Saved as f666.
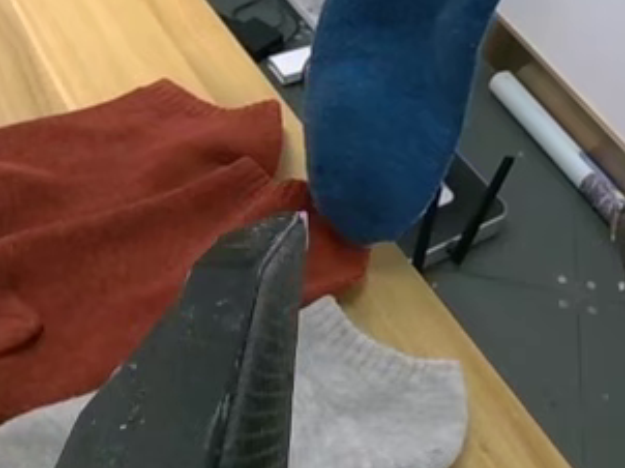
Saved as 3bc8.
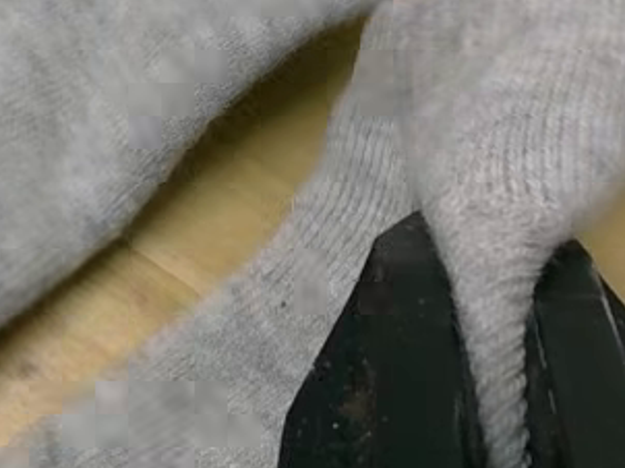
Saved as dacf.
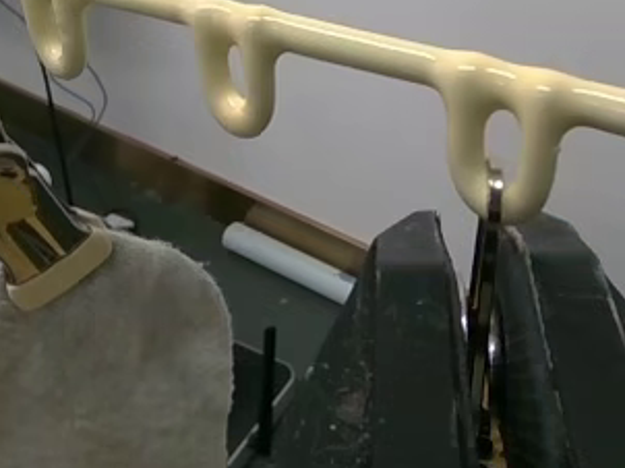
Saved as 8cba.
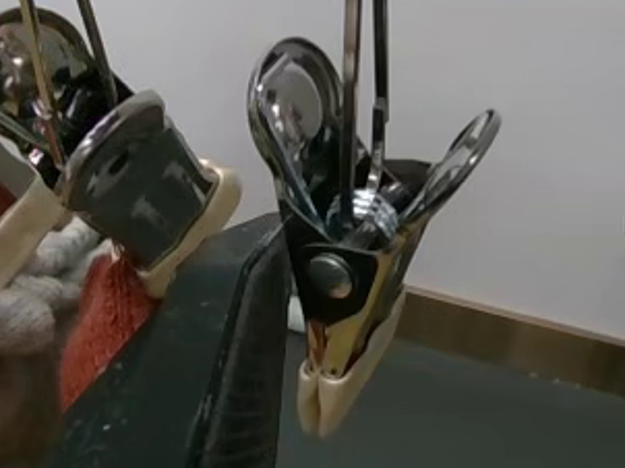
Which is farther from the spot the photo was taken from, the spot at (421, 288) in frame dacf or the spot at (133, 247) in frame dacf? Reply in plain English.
The spot at (133, 247) in frame dacf is the more distant one.

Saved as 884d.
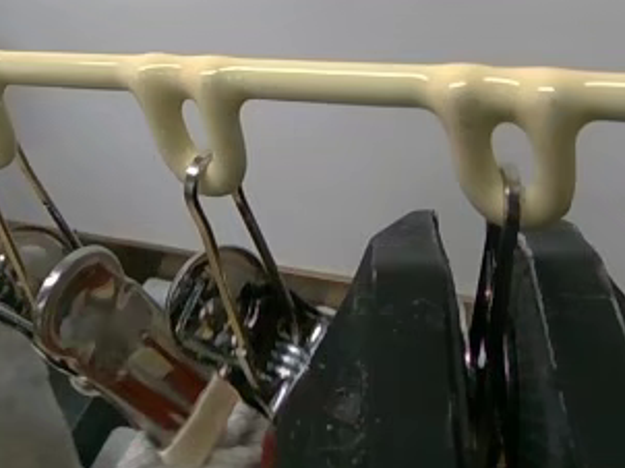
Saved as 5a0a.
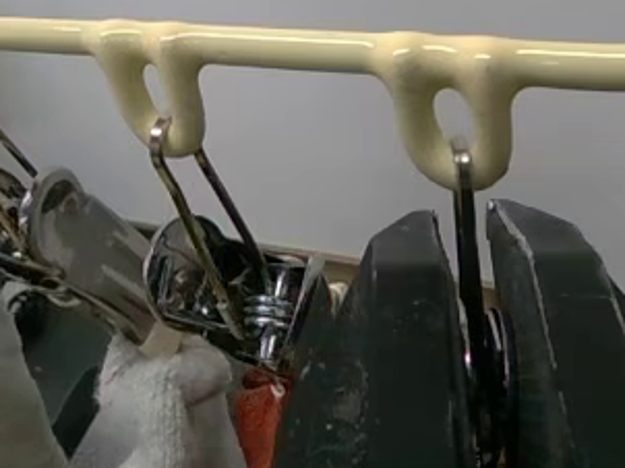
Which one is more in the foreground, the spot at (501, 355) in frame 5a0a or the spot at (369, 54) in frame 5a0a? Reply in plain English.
Going with the spot at (501, 355) in frame 5a0a.

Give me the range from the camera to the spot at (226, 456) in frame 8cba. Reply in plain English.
Its depth is about 71 millimeters.

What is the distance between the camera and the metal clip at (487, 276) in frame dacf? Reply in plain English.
88 millimeters.

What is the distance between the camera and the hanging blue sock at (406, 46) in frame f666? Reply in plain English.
The camera is 316 millimeters from the hanging blue sock at (406, 46) in frame f666.

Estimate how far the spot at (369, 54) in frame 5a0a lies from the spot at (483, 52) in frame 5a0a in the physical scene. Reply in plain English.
Roughly 16 millimeters in a straight line.

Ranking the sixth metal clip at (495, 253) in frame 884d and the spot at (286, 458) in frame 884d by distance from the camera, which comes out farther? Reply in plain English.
I'd go with the sixth metal clip at (495, 253) in frame 884d.

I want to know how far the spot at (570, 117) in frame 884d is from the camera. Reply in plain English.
About 80 millimeters.

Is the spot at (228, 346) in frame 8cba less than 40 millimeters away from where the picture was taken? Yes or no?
No.

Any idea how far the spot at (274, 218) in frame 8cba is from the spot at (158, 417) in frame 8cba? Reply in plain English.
About 35 millimeters apart.

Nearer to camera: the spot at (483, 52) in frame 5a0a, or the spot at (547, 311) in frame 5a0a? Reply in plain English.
That's the spot at (547, 311) in frame 5a0a.

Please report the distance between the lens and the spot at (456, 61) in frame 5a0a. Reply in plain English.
It's roughly 100 millimeters from the lens.

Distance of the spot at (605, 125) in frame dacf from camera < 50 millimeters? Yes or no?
No.

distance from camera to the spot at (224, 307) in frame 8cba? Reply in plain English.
The depth is 79 millimeters.

